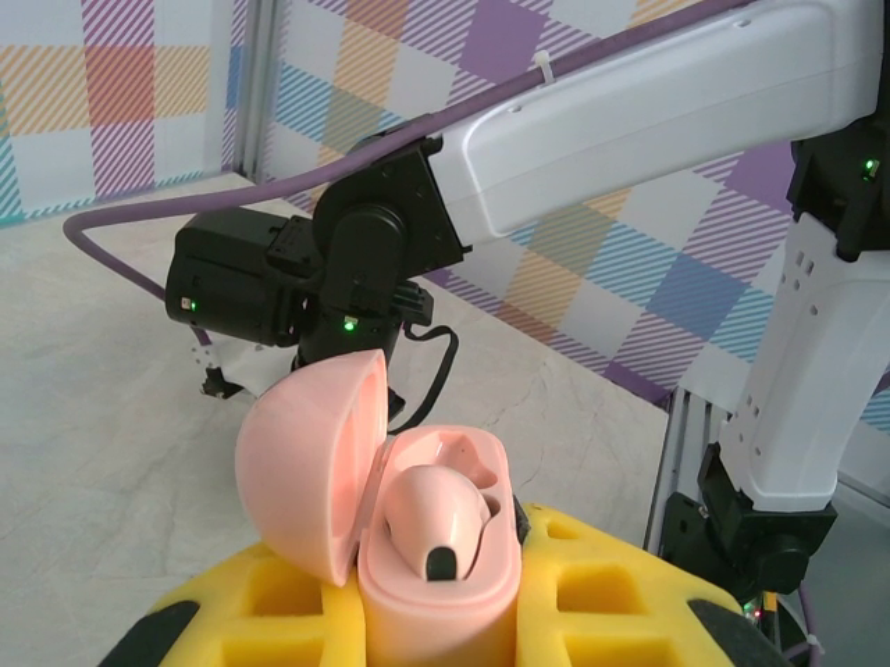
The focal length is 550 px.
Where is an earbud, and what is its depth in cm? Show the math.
Pixel: (437, 513)
Opposite edges: (414, 569), (451, 469)
Span in the image = √((451 - 414)² + (569 - 469)²) = 107 px
Real span ≈ 1.3 cm
Distance = focal length · real span / span in the image = 550 · 1.3 / 107 = 6.7 cm
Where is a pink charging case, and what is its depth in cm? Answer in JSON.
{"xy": [316, 464], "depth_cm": 6.0}
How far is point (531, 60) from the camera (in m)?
0.664
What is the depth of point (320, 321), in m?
0.300
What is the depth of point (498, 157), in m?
0.239
